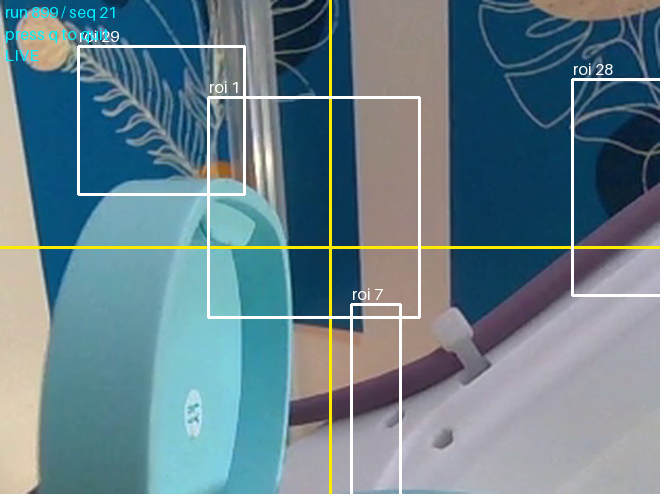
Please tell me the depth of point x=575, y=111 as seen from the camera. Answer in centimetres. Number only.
73.7
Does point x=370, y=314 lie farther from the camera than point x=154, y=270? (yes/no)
Yes.
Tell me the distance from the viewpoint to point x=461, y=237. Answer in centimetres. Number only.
82.6
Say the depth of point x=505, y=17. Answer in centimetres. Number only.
76.5
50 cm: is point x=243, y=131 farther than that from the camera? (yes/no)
Yes.
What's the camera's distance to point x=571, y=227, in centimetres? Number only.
75.6
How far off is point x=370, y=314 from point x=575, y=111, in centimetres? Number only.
31.7
